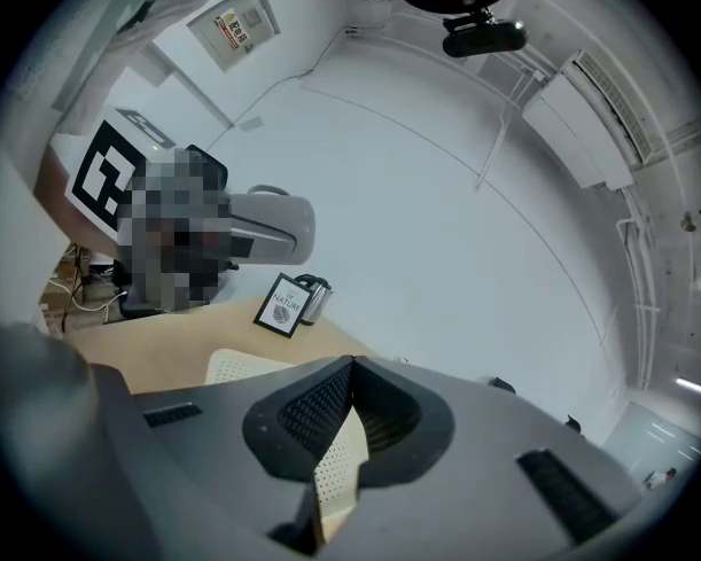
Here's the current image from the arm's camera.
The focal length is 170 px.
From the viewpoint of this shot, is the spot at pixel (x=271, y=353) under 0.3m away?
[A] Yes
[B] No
[B]
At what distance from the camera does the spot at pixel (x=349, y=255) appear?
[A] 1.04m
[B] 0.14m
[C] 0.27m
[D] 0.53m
[A]
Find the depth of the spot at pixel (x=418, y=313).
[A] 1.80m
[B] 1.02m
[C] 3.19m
[B]
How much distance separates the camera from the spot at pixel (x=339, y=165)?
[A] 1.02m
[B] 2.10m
[A]
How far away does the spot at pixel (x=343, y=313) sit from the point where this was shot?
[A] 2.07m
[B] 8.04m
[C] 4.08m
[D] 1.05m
[D]
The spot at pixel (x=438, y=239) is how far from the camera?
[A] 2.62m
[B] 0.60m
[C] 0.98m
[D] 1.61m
[C]
